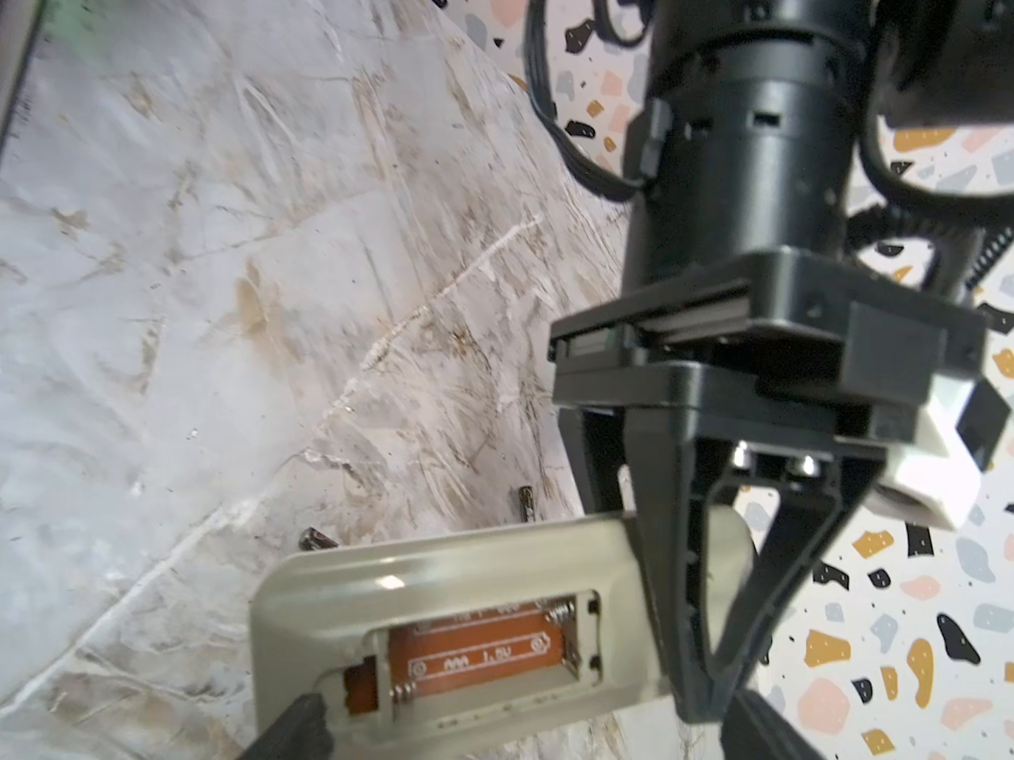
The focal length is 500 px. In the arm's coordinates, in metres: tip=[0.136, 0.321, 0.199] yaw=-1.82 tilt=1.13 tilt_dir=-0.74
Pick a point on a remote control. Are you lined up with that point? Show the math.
Remote control: at (445, 580)
Where the gripper would land, going straight down: (445, 715)
Gap right in the picture: about -0.010 m
Gap up in the picture: about 0.024 m
Picture right, in the arm's axes = (cos(yaw), sin(yaw)) = (cos(-1.82), sin(-1.82)) = (-0.247, -0.969)
Picture up, in the arm's axes = (-sin(yaw), cos(yaw)) = (0.969, -0.247)
Move = gap right * picture right + gap up * picture up = -0.010 * (-0.247, -0.969) + 0.024 * (0.969, -0.247) = (0.026, 0.004) m
Goal = tip + move = (0.136, 0.321) + (0.026, 0.004) = (0.162, 0.325) m
Length of the move = sqrt(0.026^2 + 0.004^2) = 0.026 m
Lined up (within 0.02 m)? 0.026 >= 0.02, so no
